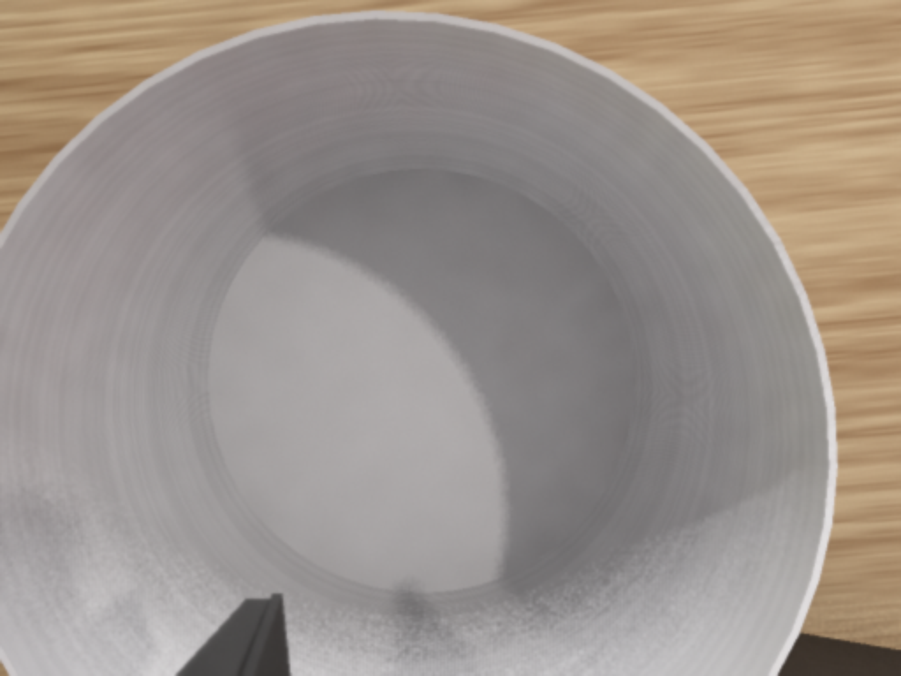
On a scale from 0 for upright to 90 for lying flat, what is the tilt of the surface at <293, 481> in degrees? Around 90°
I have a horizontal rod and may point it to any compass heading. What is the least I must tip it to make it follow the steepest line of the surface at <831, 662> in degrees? Around 90°
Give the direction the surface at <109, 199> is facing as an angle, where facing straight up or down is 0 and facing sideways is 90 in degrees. Around 88°
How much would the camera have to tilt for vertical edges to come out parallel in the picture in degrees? Around 86°
